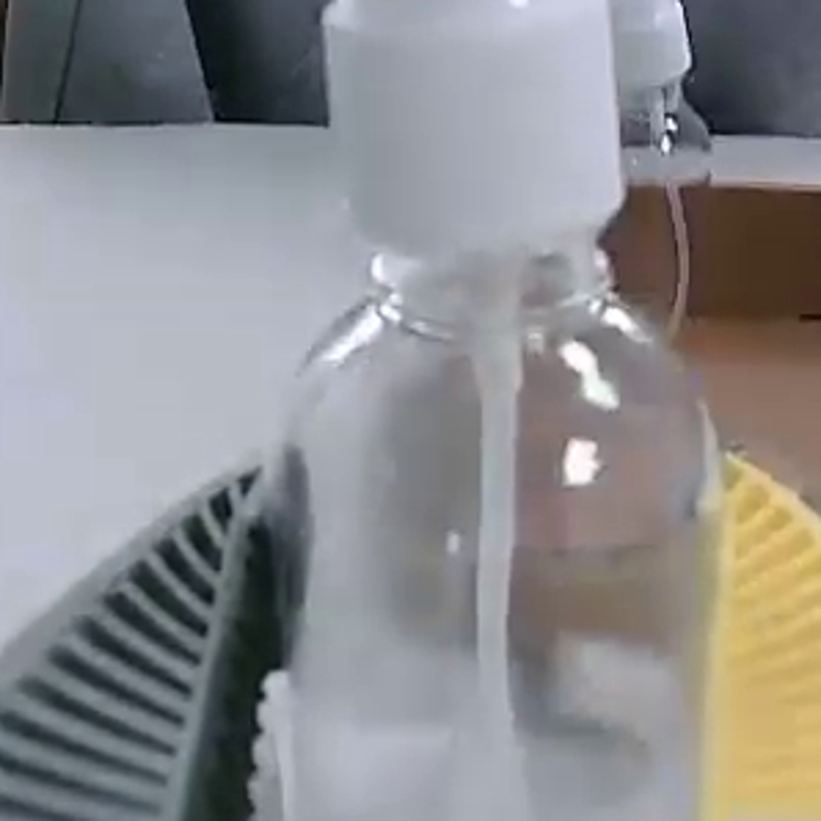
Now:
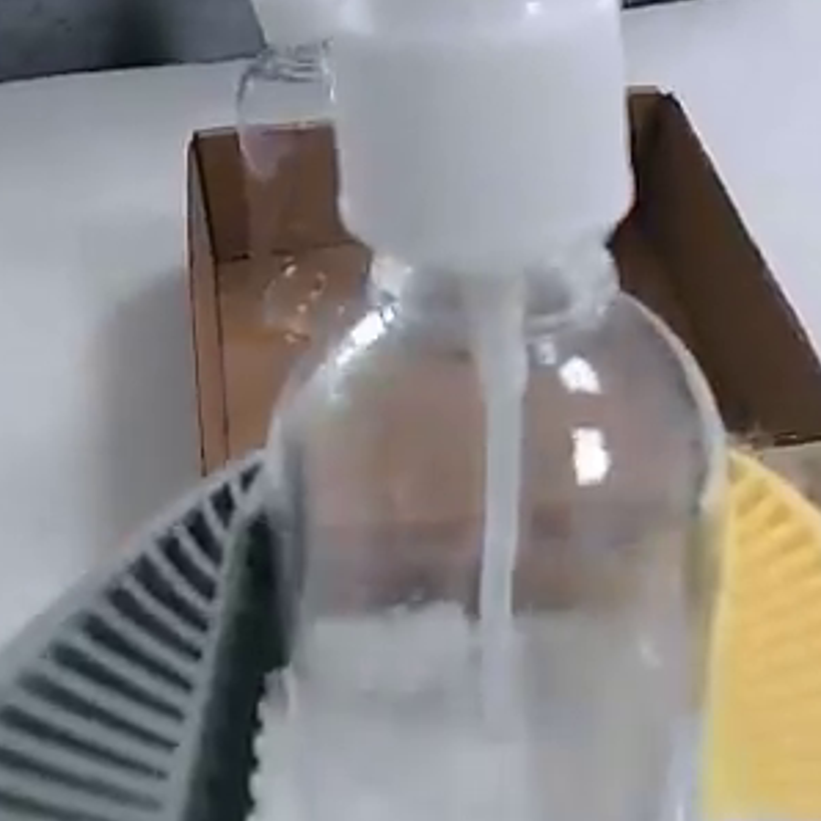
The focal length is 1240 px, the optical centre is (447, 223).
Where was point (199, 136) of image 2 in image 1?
hidden
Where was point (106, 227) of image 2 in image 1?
hidden
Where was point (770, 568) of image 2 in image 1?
on the gripper
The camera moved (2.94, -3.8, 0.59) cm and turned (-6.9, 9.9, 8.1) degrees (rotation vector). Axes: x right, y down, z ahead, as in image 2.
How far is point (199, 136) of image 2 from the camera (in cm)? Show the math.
Match in image 1: hidden, so can't triangulate
Estimated depth ≈ 46.5 cm
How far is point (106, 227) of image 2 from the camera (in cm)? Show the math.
Match in image 1: hidden, so can't triangulate
Estimated depth ≈ 48.9 cm
